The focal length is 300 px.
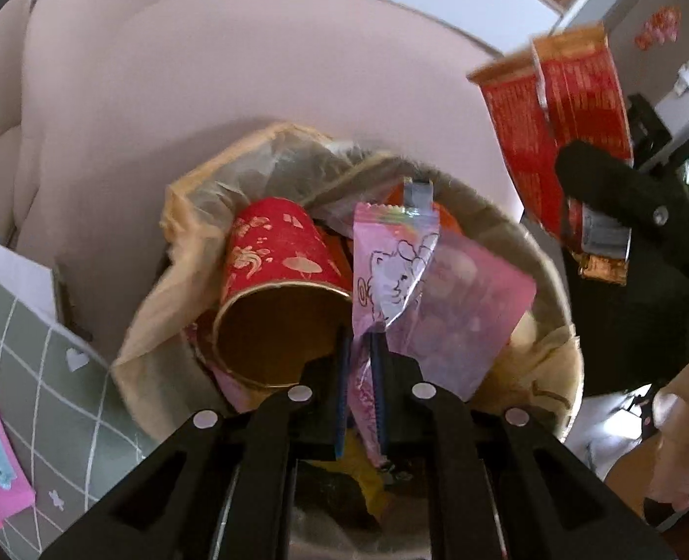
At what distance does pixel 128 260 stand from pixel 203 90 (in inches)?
4.43

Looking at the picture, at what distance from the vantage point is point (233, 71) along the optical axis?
11.9 cm

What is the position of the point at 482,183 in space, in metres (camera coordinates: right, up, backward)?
(0.101, 0.070, -0.196)

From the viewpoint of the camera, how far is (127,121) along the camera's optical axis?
108 millimetres

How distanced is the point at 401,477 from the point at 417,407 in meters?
0.128

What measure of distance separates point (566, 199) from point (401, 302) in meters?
0.072

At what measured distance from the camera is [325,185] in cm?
18.2

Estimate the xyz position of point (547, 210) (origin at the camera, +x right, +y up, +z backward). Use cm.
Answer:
(7.4, 2.5, -9.0)

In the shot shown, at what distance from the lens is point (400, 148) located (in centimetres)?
18.0

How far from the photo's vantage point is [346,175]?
0.596 feet

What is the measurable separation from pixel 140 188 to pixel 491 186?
9.15 inches

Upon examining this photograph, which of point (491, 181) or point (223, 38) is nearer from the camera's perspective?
point (223, 38)

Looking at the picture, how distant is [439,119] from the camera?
0.544ft

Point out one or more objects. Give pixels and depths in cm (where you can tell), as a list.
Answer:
- open trash bag (178, 234): 11.2 cm
- red paper cup (276, 253): 10.8 cm
- green grid cloth (21, 352)
- pink cartoon wrapper (389, 268): 10.8 cm

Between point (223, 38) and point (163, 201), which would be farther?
point (163, 201)

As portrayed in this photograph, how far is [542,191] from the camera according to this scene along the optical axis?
0.292 ft

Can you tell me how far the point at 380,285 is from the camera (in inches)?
4.31

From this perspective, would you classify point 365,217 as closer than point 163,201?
Yes
